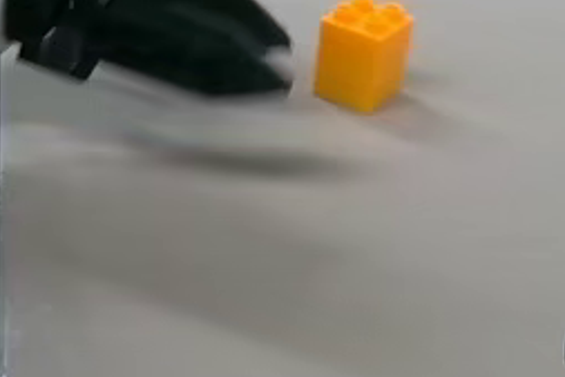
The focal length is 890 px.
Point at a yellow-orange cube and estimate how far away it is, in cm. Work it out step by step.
Position in the image: (365, 36)
Opposite edges: (320, 45), (405, 60)
Size in pixels = √((405 − 320)² + (60 − 45)²) = 86 px
Physical size ≈ 3.9 cm
Depth = focal length × physical size / size in pixels = 890 × 3.9 / 86 = 40.4 cm
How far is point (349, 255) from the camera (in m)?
0.308
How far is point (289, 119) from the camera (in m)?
0.379
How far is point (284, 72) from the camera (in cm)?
34.4
